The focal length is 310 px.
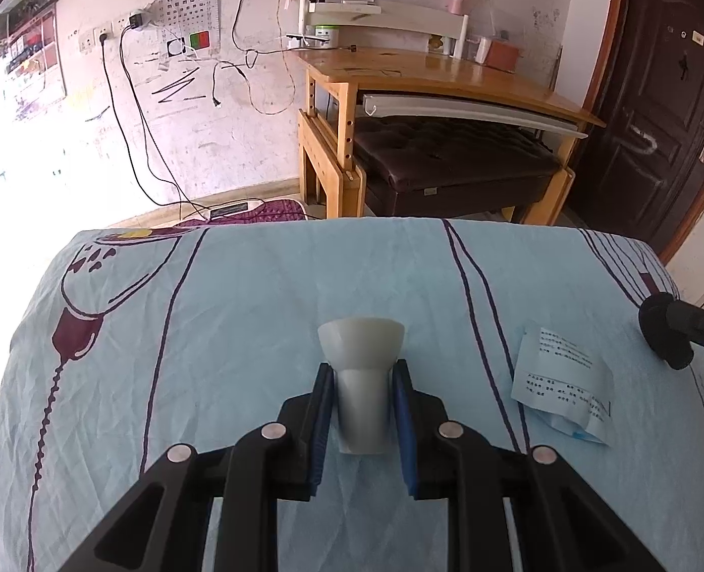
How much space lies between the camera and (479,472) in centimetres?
6.0

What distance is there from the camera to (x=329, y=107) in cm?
111.7

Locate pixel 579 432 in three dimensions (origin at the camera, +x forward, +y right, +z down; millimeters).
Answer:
(107, 110, 70)

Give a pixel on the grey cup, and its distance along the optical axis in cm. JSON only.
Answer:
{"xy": [361, 357], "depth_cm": 10.6}

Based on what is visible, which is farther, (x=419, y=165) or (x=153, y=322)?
(x=419, y=165)

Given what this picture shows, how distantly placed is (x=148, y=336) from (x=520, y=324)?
0.194 metres

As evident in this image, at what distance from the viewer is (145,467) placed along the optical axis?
0.300 feet

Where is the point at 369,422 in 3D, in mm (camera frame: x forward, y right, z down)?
(102, 6, 48)

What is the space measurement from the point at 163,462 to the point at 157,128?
4.604 ft

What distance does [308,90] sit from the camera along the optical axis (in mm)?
1030

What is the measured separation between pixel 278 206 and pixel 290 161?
286 millimetres

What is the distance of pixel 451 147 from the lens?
0.908m

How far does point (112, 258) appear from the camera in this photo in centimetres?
16.0

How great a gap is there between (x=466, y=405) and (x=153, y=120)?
1.426m

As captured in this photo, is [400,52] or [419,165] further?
[400,52]

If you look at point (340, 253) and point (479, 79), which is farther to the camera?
point (479, 79)

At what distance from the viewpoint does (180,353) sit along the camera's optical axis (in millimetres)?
127

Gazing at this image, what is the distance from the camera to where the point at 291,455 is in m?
0.074
